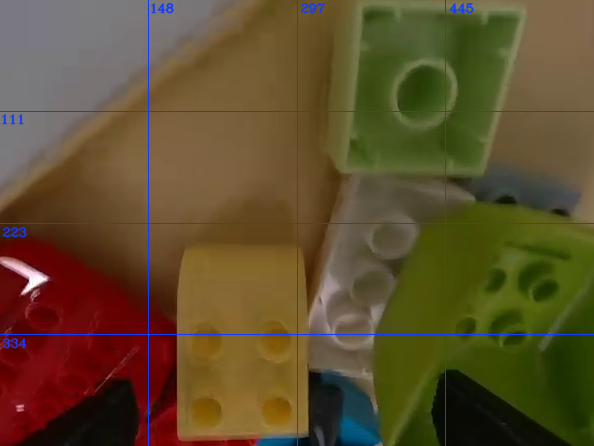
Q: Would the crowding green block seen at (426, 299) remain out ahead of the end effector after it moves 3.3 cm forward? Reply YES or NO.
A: NO
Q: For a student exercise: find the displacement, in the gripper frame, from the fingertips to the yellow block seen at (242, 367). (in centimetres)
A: About 1.1 cm to the left, 0.2 cm up and 0.8 cm forward.
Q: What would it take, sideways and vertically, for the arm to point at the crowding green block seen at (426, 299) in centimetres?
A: The move is 3.5 cm to the right and 1.8 cm up.
